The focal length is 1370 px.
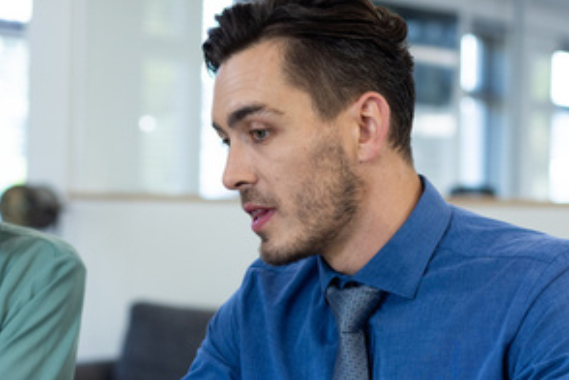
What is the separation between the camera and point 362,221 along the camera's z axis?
1776mm

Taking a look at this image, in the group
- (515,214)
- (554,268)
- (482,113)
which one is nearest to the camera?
(554,268)

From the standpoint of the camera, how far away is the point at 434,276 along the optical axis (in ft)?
5.60

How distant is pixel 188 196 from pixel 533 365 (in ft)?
11.8

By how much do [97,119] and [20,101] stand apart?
80.3 inches

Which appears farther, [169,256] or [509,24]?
[509,24]

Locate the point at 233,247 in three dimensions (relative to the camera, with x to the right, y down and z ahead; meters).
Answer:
(-0.19, 0.21, 5.00)

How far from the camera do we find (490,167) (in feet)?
21.4

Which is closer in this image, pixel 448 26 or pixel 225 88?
pixel 225 88

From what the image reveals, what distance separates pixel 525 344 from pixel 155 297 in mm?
3692

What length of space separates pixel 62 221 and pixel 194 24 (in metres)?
1.00

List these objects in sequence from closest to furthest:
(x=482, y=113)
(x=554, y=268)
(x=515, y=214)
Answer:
(x=554, y=268) < (x=515, y=214) < (x=482, y=113)

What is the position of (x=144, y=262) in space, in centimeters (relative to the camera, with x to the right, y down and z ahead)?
(-54, 28, 522)

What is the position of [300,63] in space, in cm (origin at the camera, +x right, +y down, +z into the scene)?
(2, -16, 179)

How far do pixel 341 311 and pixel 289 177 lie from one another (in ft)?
0.61

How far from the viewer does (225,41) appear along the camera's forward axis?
1.85m

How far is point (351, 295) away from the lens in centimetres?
172

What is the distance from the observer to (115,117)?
541cm

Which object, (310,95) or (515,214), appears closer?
(310,95)

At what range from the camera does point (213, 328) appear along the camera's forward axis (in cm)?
186

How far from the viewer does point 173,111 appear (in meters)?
5.54

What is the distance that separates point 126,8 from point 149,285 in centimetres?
112

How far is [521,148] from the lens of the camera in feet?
21.1
